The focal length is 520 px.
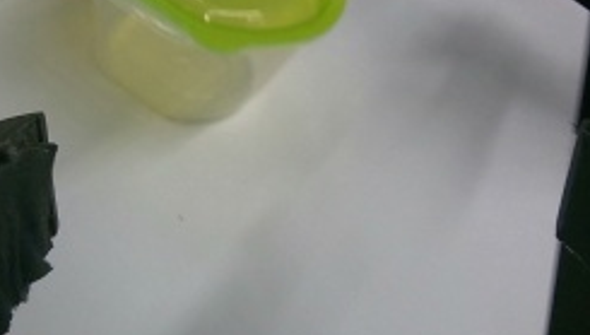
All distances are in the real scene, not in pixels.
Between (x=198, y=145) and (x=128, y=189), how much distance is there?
3.6cm

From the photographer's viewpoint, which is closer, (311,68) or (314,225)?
(314,225)

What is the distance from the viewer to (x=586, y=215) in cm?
8.1

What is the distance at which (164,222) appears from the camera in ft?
0.601

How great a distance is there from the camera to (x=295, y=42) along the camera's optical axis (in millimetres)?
175

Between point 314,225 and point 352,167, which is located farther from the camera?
point 352,167

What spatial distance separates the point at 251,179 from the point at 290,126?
0.039m

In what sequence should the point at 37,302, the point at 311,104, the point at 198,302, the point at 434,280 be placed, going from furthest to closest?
the point at 311,104 → the point at 434,280 → the point at 198,302 → the point at 37,302

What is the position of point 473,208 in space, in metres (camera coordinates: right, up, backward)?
(0.084, -0.019, -0.257)

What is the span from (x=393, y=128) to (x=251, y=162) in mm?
87

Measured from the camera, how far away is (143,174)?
0.190 metres

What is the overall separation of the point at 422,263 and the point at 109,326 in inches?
4.98

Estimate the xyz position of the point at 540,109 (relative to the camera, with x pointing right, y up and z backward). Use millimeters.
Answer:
(155, 37, -340)

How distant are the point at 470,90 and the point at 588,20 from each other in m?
0.232

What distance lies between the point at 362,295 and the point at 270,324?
4.0 cm

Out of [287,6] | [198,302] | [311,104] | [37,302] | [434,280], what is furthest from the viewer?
[311,104]

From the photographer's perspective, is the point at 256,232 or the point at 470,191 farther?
the point at 470,191

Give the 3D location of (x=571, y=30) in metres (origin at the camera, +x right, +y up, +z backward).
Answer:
(0.230, 0.115, -0.442)

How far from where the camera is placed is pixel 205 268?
7.09 inches

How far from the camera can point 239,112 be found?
22.8cm

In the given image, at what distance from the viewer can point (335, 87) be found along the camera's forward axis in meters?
0.267

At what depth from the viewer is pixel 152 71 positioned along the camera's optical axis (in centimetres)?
20.4

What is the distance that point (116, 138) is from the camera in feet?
0.635
